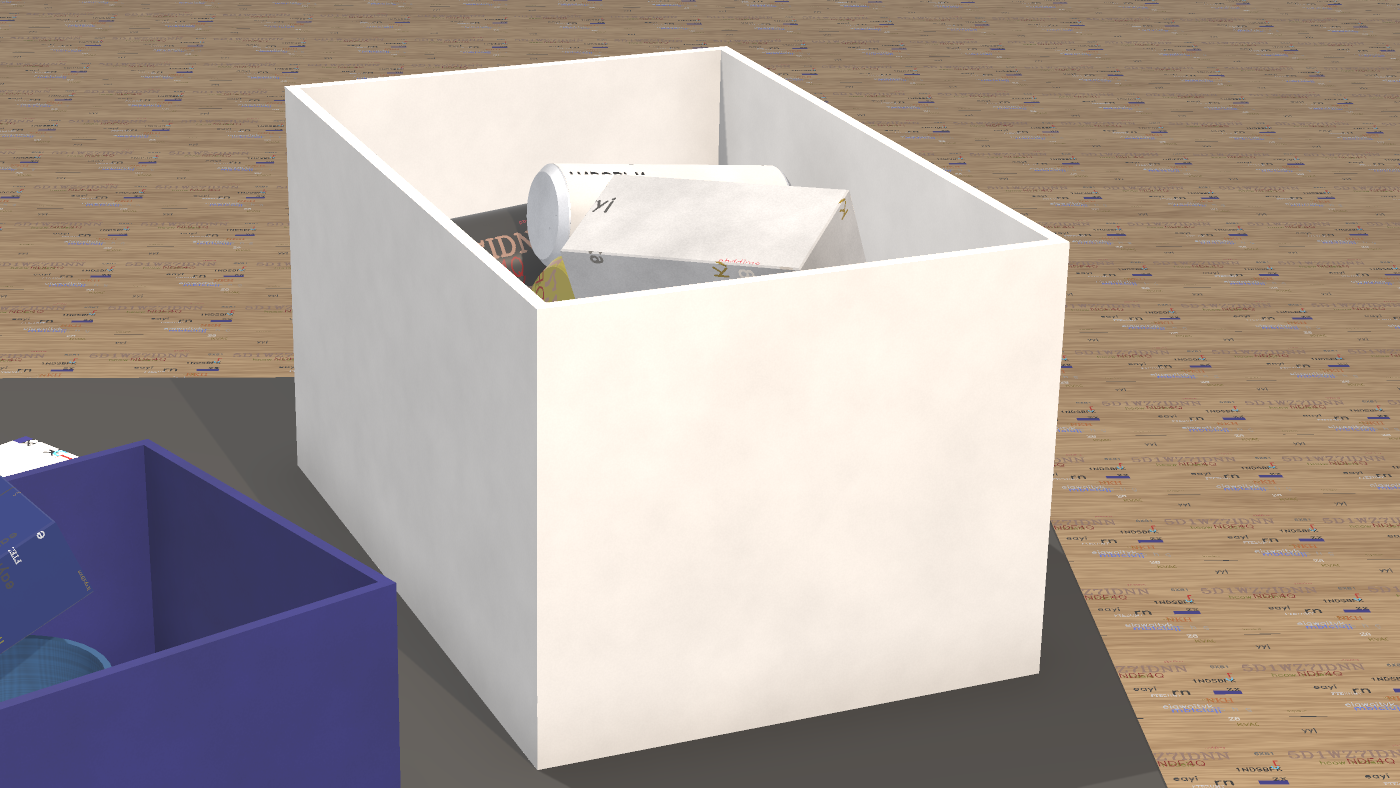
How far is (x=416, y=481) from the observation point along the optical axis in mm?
1389

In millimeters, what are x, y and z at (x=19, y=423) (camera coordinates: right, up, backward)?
(-396, -17, -1647)

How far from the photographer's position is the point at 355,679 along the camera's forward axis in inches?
46.28

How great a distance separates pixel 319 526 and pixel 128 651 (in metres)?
0.201

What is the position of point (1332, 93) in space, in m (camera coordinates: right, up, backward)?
(1.066, 0.506, -4.775)

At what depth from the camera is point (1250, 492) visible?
3.169 m

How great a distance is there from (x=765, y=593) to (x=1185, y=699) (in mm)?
1484

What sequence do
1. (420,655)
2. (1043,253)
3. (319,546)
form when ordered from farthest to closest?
(420,655), (1043,253), (319,546)

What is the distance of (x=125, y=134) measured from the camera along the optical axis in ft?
14.442

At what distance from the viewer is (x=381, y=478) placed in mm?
1445

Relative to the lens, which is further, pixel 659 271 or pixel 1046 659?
pixel 1046 659

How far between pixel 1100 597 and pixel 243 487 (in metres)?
1.503

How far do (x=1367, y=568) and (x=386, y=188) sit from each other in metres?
1.849

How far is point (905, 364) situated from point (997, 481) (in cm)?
8.4

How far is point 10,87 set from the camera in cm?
464.3

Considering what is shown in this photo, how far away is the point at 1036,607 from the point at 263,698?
0.401 metres

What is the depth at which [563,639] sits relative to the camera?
49.48 inches

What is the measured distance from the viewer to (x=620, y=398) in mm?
1226

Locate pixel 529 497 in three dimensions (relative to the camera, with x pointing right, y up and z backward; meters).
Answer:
(-0.074, -0.045, -1.236)

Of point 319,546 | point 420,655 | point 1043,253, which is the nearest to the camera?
point 319,546

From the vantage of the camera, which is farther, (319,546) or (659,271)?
(659,271)

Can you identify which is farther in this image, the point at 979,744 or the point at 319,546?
the point at 979,744

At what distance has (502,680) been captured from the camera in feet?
4.280
